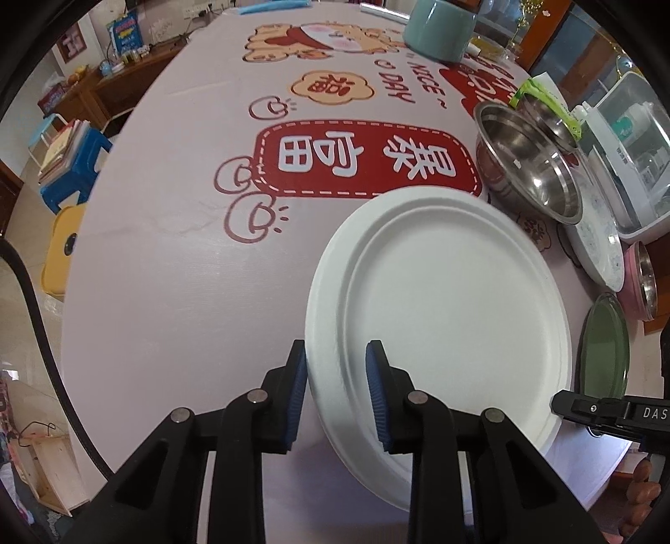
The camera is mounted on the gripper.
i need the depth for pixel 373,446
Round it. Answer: 11 cm
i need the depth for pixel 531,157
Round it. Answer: 21 cm
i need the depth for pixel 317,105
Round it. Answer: 21 cm
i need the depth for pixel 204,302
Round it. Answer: 15 cm
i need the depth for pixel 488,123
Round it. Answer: 19 cm
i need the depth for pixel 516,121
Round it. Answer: 19 cm
